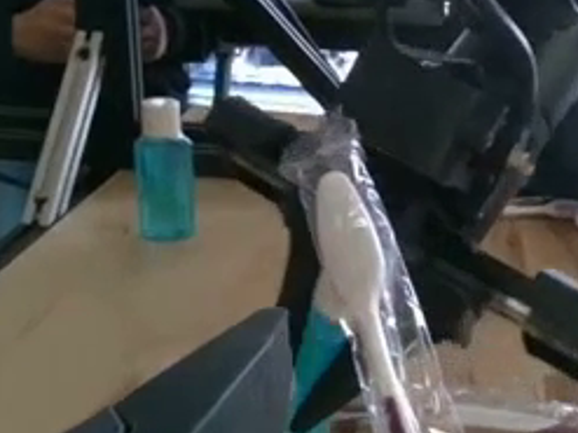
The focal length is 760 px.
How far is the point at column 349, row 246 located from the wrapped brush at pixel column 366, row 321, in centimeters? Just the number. 1.8
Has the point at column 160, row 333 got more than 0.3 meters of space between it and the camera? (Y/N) Y
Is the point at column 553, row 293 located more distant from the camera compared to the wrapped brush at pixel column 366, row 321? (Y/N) Y
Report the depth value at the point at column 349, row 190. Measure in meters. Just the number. 0.189
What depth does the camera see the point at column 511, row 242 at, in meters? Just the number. 0.503
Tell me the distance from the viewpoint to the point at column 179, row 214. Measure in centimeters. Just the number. 50.6
